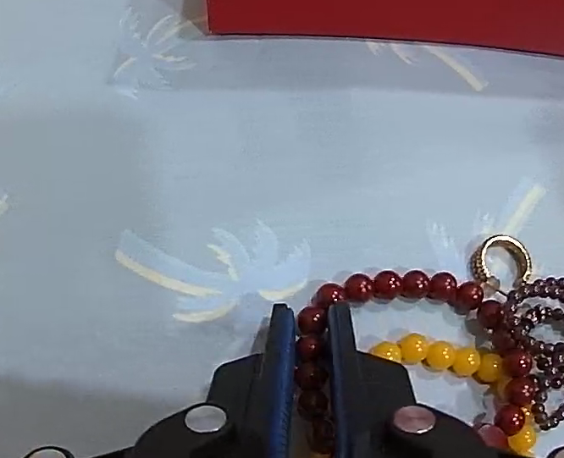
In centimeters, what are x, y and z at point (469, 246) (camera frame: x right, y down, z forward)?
(5.4, 0.6, 14.3)

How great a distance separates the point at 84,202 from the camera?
142 mm

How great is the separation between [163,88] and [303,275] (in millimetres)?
77

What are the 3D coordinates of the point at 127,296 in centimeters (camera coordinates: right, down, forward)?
(-4.0, 1.8, 13.1)

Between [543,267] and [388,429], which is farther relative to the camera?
[543,267]

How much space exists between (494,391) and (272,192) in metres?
0.082

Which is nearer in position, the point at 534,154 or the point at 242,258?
the point at 242,258

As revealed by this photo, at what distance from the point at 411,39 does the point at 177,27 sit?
8.6cm

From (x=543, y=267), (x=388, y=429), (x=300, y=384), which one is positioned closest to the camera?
(x=388, y=429)

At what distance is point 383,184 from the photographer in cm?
15.1

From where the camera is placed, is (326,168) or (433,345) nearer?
(433,345)

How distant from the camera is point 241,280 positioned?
0.445 ft

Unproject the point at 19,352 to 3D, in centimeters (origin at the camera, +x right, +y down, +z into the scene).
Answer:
(-6.9, 3.3, 12.2)

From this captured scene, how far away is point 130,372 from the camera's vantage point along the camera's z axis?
0.123 m

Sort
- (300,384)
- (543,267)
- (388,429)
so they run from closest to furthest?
1. (388,429)
2. (300,384)
3. (543,267)

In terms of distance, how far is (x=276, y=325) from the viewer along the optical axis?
113 mm

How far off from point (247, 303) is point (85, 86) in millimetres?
92

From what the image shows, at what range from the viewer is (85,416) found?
0.117 meters

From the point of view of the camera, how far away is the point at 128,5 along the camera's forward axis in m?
0.180

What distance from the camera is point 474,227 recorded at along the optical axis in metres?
0.146

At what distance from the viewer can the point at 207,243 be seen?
0.458ft

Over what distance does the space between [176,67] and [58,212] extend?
0.063 metres

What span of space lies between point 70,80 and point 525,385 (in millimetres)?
167
